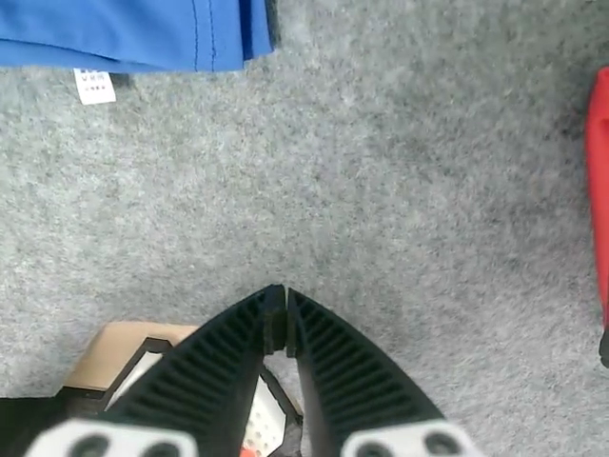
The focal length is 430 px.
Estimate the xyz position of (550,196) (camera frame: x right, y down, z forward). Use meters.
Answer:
(0.104, -0.014, 0.189)

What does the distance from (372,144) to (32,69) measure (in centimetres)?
14.9

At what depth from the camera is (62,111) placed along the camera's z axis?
19.1 centimetres

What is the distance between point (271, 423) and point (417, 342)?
0.10 meters

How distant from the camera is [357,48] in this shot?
165 mm

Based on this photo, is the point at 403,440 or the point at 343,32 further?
the point at 343,32

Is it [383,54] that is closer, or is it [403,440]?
[403,440]

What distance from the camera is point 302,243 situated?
210 mm

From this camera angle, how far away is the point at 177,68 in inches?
6.63

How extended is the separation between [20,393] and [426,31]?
11.62 inches

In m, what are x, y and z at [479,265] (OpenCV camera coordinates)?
(0.080, 0.017, 0.207)

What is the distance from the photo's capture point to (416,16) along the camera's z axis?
0.16 m

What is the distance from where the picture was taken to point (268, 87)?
0.18 m

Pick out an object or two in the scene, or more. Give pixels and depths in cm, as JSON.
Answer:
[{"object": "label", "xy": [91, 85], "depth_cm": 18.3}, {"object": "shirt", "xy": [144, 29], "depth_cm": 16.1}]

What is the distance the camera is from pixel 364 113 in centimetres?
17.6

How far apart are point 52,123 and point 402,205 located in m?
0.16

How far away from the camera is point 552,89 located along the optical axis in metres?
0.17

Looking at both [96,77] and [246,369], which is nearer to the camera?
[246,369]
